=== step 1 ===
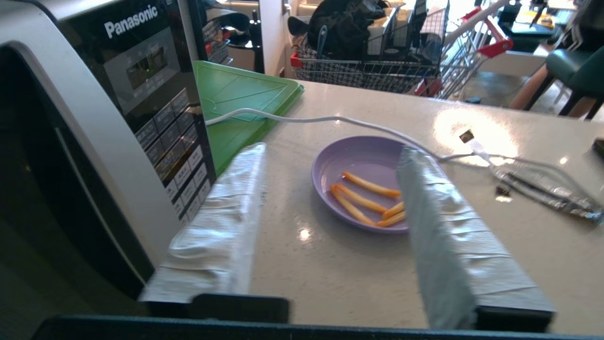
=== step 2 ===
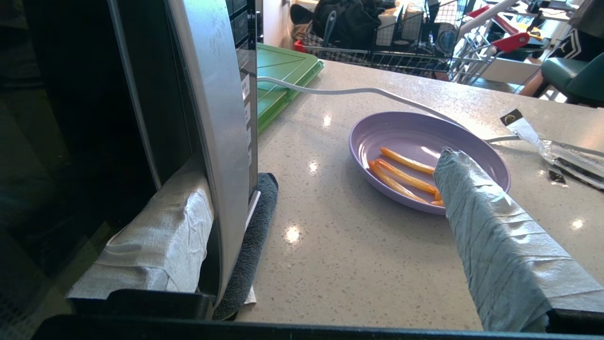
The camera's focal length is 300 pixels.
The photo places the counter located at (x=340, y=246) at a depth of 308 mm.
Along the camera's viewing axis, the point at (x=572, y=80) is 1435 mm out.
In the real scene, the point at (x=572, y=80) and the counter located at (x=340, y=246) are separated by 1756 mm, point to point.
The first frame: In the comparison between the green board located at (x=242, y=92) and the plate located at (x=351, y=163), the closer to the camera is the plate.
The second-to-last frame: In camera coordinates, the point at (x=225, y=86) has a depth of 645 mm.
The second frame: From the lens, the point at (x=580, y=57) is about 1495 mm away.
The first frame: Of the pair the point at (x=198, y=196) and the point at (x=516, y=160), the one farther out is the point at (x=516, y=160).
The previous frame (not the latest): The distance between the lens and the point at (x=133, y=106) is 183 mm.
